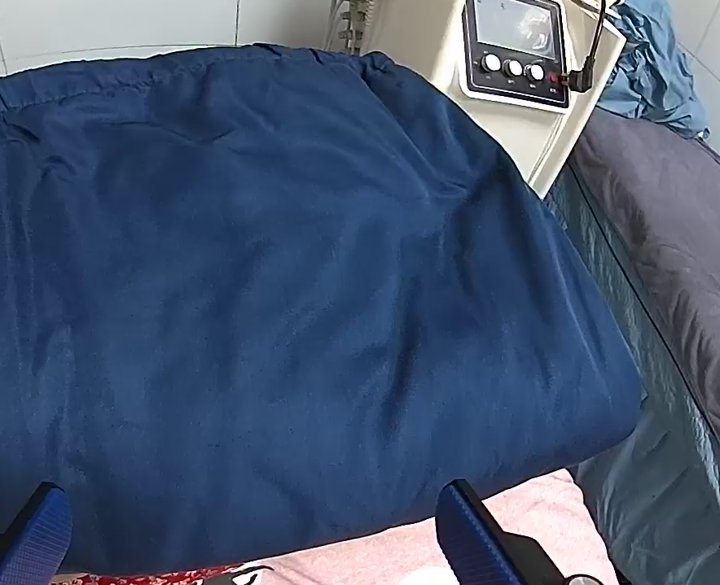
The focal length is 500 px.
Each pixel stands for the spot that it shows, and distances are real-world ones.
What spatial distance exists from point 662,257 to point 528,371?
0.917 metres

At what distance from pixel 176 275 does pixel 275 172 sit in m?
0.074

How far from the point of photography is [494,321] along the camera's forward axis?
236mm

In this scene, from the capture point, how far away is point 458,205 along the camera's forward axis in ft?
0.924

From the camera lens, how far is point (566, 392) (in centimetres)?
23.3

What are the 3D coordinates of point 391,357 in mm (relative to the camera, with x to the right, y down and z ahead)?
(13, 27, 207)

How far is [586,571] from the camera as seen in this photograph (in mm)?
474

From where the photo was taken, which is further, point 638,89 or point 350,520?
point 638,89

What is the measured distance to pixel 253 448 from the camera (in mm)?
170

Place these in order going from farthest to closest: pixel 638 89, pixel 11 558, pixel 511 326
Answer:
pixel 638 89 → pixel 511 326 → pixel 11 558

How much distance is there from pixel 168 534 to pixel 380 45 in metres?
0.772

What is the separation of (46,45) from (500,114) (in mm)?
902

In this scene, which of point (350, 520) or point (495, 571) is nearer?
point (495, 571)

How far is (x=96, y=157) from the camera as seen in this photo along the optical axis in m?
0.204

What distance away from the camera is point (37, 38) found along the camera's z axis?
80.1cm

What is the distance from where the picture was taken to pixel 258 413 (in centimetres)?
17.5

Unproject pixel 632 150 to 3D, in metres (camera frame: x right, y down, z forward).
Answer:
(0.694, -0.360, 1.089)
